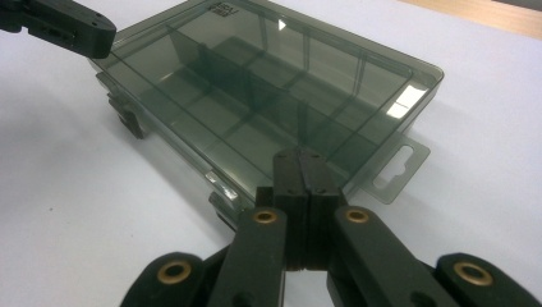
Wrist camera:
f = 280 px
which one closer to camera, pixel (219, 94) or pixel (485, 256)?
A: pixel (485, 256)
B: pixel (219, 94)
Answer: A
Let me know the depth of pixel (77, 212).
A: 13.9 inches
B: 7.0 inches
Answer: B
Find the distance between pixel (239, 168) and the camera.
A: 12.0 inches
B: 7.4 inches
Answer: B
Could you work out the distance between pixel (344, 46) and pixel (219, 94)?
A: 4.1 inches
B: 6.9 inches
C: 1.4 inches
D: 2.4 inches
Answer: A
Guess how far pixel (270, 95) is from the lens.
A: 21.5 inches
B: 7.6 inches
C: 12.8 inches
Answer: B
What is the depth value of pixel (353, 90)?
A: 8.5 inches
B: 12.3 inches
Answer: A
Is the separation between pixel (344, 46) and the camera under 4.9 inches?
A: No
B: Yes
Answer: A
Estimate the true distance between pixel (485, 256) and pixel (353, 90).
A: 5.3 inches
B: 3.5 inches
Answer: A
